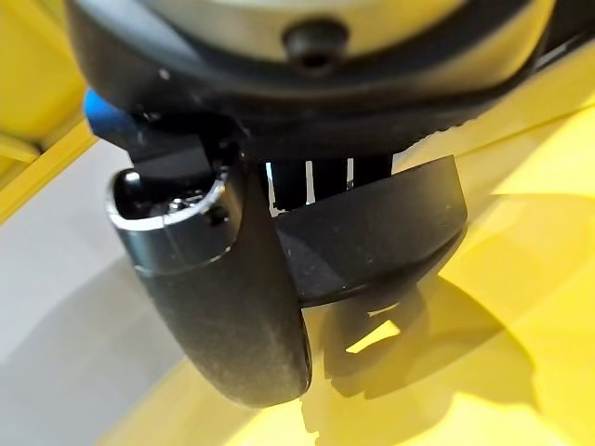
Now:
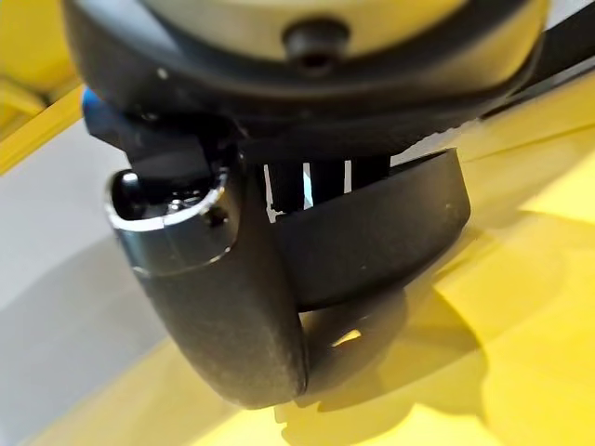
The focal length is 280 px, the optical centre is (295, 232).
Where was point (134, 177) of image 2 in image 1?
on the gripper
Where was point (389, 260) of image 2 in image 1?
moved
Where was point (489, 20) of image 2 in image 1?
on the gripper
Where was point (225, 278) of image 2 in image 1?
on the gripper
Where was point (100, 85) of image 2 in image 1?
on the gripper
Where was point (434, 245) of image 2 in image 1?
on the gripper
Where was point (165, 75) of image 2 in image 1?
on the gripper
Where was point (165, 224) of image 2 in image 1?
on the gripper
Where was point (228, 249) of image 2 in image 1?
on the gripper
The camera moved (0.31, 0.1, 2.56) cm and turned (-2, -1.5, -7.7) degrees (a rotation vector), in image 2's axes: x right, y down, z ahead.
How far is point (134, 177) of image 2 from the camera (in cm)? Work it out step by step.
Same point in image 1: it moves with the camera, so can't triangulate
Estimated depth ≈ 6.2 cm
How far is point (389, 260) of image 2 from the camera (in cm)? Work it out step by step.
Same point in image 1: it moved, so can't triangulate
Estimated depth ≈ 9.6 cm
